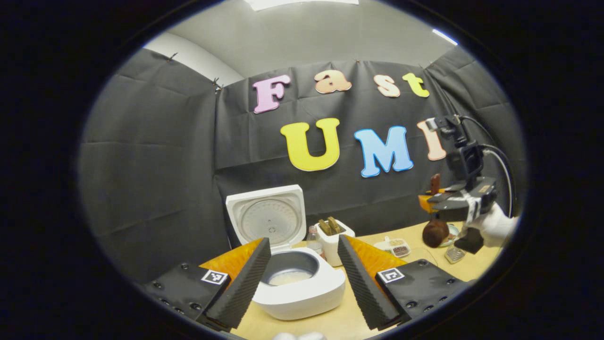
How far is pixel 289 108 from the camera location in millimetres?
914

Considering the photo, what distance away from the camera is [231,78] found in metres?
1.89

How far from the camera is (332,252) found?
0.53m

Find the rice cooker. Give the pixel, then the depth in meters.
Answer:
[302,283], 0.300 meters

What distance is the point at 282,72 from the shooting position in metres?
0.91

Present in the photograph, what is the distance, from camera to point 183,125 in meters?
0.69

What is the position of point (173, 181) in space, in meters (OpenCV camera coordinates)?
(-0.695, 0.064, 0.597)

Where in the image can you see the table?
(330, 323)

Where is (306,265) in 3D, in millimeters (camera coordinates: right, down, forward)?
(17, 405, 470)

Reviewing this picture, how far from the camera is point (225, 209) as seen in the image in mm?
956

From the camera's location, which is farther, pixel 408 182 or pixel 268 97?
pixel 268 97

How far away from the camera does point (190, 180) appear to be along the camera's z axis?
71.7 centimetres

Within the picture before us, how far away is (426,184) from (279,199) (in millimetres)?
970

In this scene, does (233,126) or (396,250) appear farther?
(233,126)

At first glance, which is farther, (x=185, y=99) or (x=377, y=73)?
(x=377, y=73)

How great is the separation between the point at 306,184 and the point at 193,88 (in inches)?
45.87

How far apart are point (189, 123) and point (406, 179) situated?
4.811 feet

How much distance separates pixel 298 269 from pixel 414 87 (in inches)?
59.93

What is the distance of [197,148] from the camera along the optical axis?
801 millimetres
